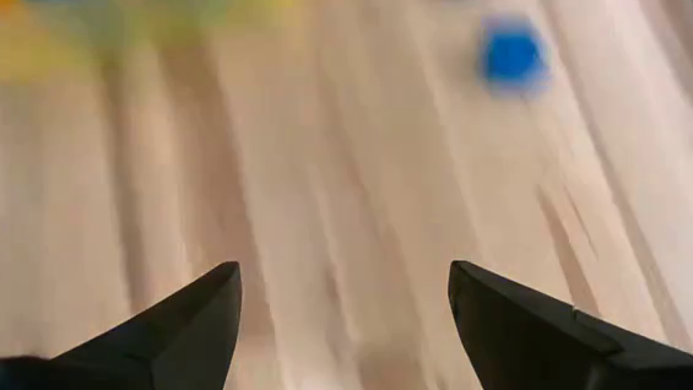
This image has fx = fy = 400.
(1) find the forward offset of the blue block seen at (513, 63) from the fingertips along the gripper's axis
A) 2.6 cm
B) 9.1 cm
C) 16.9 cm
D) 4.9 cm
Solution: C
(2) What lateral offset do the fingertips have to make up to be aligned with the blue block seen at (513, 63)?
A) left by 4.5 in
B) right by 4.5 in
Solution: B
